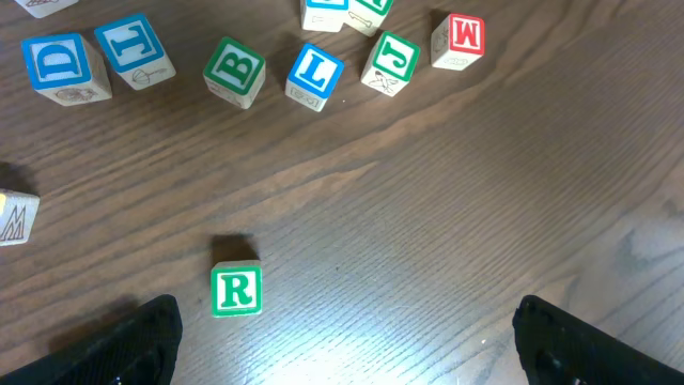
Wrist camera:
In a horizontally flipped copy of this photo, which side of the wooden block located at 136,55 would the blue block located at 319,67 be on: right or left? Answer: left
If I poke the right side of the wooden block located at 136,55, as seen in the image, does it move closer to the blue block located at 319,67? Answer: no
